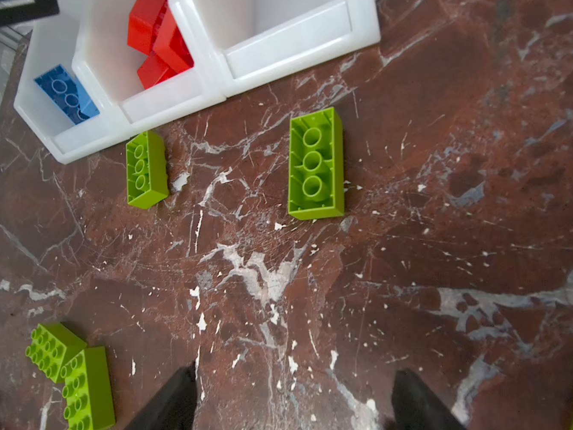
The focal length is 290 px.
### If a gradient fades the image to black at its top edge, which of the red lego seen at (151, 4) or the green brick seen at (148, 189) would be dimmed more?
The red lego

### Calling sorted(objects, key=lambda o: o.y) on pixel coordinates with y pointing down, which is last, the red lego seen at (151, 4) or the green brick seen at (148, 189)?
The green brick

